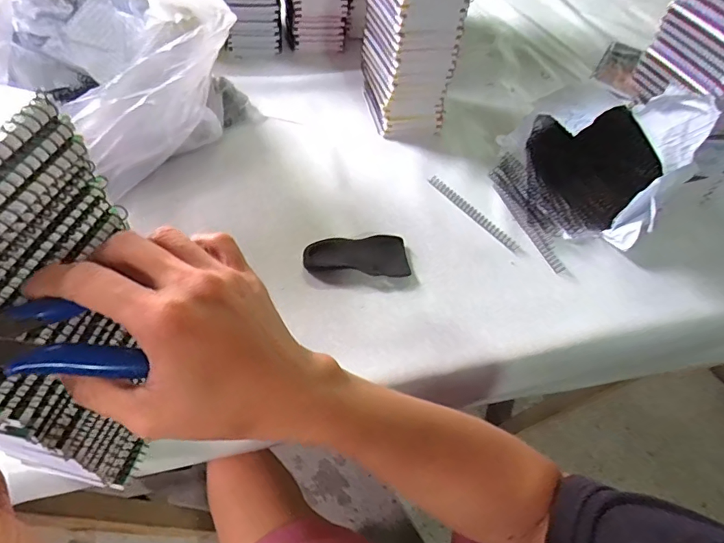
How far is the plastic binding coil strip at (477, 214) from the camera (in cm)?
60.8
